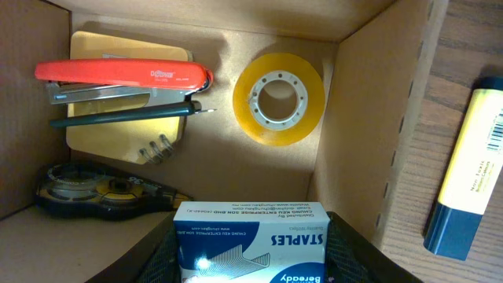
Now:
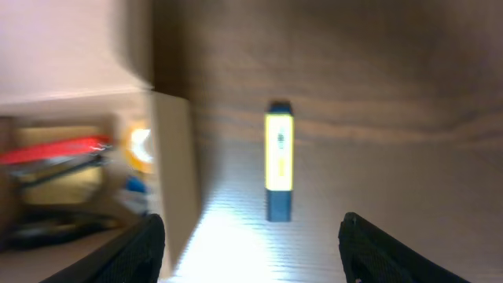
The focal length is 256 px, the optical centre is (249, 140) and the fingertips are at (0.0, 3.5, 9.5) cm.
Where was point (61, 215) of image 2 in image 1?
[112, 175]
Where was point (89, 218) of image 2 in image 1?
[154, 189]
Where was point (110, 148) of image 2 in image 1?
[206, 90]
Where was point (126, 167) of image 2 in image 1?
[218, 125]
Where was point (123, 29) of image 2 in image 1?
out of view
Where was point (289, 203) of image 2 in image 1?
[474, 233]
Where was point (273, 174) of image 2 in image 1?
[457, 182]
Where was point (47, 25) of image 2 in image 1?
out of view
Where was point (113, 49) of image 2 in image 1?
out of view
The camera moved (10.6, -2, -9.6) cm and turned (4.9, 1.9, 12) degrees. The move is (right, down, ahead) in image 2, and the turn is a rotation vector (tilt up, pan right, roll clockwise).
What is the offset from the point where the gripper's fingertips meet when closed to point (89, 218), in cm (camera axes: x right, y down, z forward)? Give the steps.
In image 1: (154, 189)
Lens distortion: small
With the camera's turn undone = (154, 189) rotated by (-4.9, -1.9, -12) degrees = (157, 233)
Parallax in x = 157 - 89 = 68 px
Pixels from centre = 157 - 249 = -92 px
Depth = (focal length * move right - pixels from centre * move ahead) / parallax = (256 * 10.6 - (-92) * (-9.6)) / 68 = (2713.6 - 883.2) / 68 = 1830.4 / 68 = 26.9 cm
Right of the camera ~ -16.9 cm
Down from the camera ~ 8.4 cm
Offset = (right, down, depth) - fingertips = (-16.9, 8.4, 26.9) - (0.0, 3.5, 9.5) = (-16.9, 4.9, 17.4) cm
Between the fingers? no
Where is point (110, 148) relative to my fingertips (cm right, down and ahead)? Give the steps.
In image 1: (206, 90)
Lens distortion: small
With the camera's turn undone = (206, 90) rotated by (-4.9, -1.9, -12) degrees = (191, 123)
Parallax in x = 191 - 110 = 81 px
Pixels from centre = 191 - 249 = -58 px
Depth = (focal length * move right - pixels from centre * move ahead) / parallax = (256 * 10.6 - (-58) * (-9.6)) / 81 = (2713.6 - 556.8) / 81 = 2156.8 / 81 = 26.6 cm
Right of the camera = (x - centre x) * depth / focal length = (110 - 249) * 26.6 / 256 = -14.4 cm
Down from the camera = (y - centre y) * depth / focal length = (148 - 140) * 26.6 / 256 = 0.8 cm
Offset = (right, down, depth) - fingertips = (-14.4, 0.8, 26.6) - (0.0, 3.5, 9.5) = (-14.4, -2.7, 17.1) cm
Between the fingers? no
